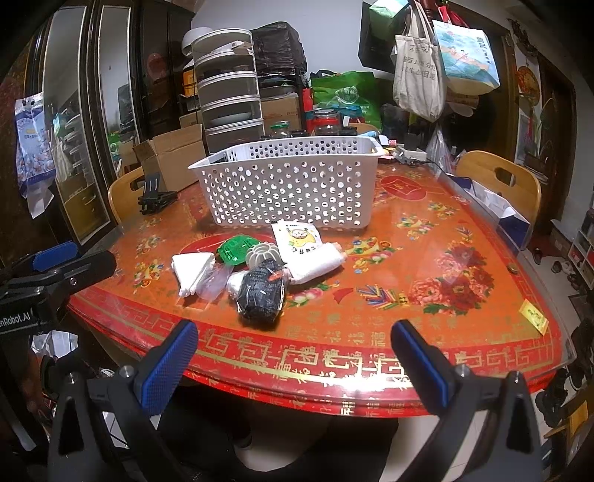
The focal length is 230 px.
Estimate the camera's range to point column 189, row 156. Reply in plain English.
Point column 189, row 156 sits 25.6 inches from the camera.
Distance from camera to point column 462, row 314: does it exceed 4 inches? Return a boolean.
true
quick check: point column 343, row 232 or point column 382, row 383 closer to cam? Reply in plain English.
Comparing point column 343, row 232 and point column 382, row 383, the smaller distance from the camera belongs to point column 382, row 383.
What is the distance between the camera and point column 328, row 99? Reply in plain English.
Along the camera's viewing axis, point column 328, row 99 is 41.3 inches out.
Could you tell me how far apart point column 344, row 382 and point column 189, row 156 really are? Reply in plain English.
The actual distance between point column 344, row 382 and point column 189, row 156 is close to 29.8 inches.
Say the depth of point column 209, row 132. Reply in plain English.
Seen from the camera, point column 209, row 132 lies at a depth of 29.0 inches.
